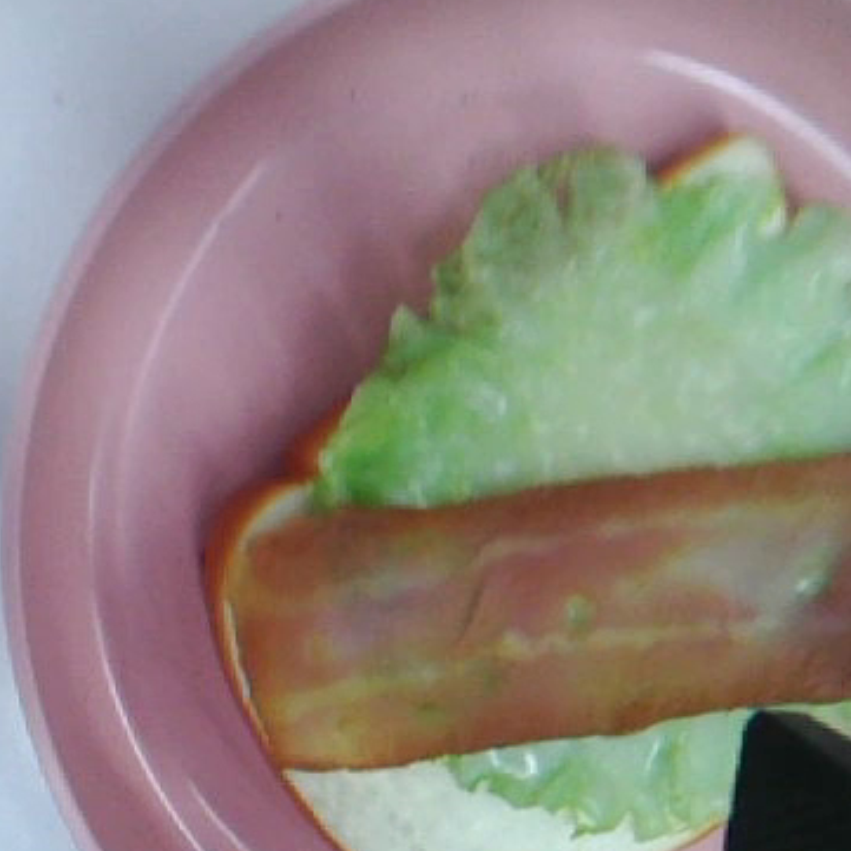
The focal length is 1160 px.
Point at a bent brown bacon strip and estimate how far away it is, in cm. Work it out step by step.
Location: (597, 607)
Edges: (585, 481), (615, 731)
Size in the image = √((615 - 585)² + (731 - 481)²) = 252 px
True size ≈ 4.4 cm
Depth = focal length · true size / size in the image = 1160 · 4.4 / 252 = 20.3 cm
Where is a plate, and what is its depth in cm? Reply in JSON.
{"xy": [236, 281], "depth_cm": 21.9}
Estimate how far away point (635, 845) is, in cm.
21.7
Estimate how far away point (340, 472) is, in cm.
20.3
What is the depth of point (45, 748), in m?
0.208
